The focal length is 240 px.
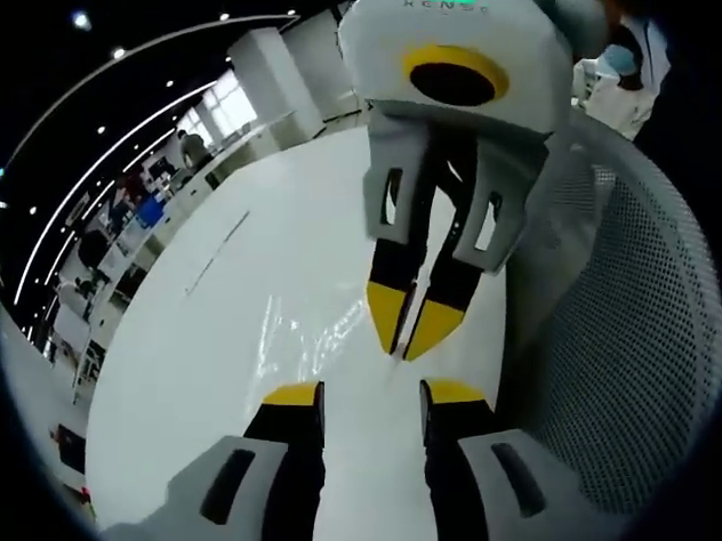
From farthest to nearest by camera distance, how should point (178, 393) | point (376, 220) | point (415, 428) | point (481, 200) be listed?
1. point (178, 393)
2. point (415, 428)
3. point (376, 220)
4. point (481, 200)

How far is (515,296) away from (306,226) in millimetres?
346

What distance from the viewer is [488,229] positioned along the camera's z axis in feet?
0.889

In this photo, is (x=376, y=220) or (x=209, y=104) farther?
(x=209, y=104)

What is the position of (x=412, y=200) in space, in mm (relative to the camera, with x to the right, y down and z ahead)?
(25, -33, 110)

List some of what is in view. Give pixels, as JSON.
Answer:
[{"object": "white table", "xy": [167, 372]}]

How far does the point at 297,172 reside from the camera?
0.641 metres

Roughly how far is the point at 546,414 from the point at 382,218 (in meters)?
0.194

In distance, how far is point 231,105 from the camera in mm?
4182

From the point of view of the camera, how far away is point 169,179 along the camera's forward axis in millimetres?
3326

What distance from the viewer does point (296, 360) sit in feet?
0.822

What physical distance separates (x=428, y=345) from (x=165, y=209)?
3.217 metres

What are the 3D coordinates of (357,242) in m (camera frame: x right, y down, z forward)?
(-0.006, -0.039, 0.340)

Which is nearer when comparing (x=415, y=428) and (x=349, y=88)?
(x=415, y=428)

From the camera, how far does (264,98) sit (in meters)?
3.728

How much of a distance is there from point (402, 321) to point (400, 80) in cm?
11.8

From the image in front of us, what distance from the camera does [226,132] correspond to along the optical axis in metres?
4.766

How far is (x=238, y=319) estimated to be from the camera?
33.1 cm
